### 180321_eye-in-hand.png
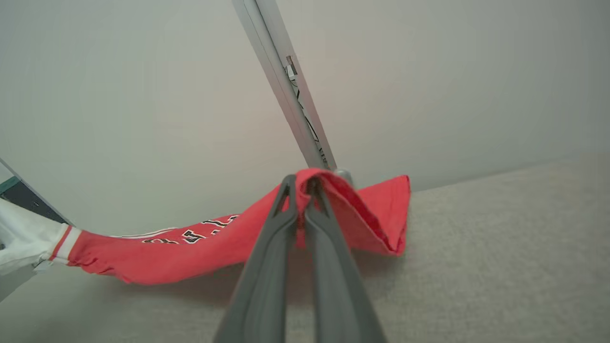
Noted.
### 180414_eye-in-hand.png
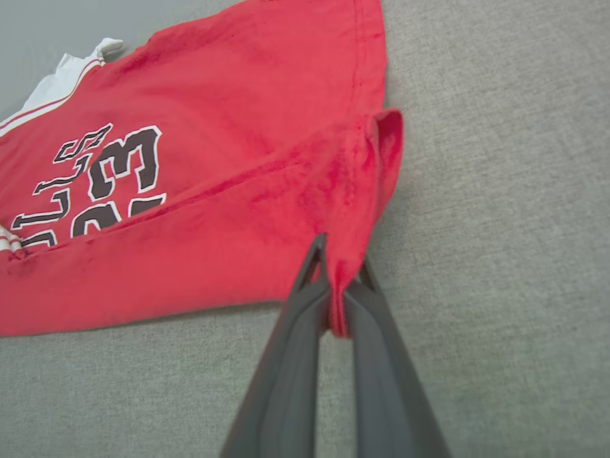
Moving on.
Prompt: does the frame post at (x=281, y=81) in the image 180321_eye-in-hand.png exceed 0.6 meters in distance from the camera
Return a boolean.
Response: false

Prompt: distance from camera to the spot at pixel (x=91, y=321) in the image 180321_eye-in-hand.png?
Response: around 0.249 meters

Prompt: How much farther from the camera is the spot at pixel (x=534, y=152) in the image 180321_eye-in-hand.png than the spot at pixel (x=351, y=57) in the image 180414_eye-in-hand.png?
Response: 0.247 meters

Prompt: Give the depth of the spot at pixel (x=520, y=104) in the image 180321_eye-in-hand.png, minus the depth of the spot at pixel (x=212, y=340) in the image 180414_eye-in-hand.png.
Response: 0.228 meters

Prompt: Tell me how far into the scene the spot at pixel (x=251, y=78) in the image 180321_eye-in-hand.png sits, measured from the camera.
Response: around 0.434 meters

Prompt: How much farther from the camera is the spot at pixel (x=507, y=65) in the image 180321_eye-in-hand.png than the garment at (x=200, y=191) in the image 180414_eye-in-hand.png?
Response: 0.192 meters

